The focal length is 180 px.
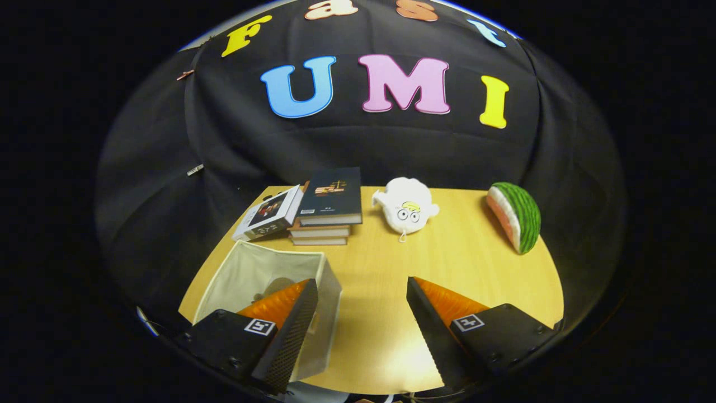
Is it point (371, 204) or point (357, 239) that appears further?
point (371, 204)

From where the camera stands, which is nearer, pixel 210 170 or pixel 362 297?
pixel 362 297

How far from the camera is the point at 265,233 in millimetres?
494

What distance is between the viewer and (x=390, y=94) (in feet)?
1.91

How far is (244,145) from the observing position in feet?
2.33

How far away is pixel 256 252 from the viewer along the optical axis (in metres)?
0.32

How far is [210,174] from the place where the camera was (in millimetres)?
751

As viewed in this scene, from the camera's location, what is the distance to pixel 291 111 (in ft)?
2.07

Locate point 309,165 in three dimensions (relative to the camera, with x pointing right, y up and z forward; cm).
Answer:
(-24.7, 22.7, 79.5)

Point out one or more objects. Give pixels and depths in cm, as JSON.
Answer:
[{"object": "pale fabric storage box", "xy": [263, 268], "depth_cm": 35.0}, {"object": "watermelon-slice toy", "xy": [516, 215], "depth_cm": 39.8}, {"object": "wooden table", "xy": [447, 263], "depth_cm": 41.4}, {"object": "white plush toy", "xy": [407, 206], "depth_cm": 48.4}]

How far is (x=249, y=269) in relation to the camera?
32.7 cm

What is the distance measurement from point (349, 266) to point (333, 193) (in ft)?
0.78

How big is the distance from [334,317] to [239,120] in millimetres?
950

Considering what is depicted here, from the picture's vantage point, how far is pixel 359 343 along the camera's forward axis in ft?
0.86

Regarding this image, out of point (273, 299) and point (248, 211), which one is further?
point (248, 211)

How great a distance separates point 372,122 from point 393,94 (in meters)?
0.16

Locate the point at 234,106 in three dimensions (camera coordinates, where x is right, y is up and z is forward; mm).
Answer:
(-611, 555, 565)

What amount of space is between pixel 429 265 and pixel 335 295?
241 millimetres
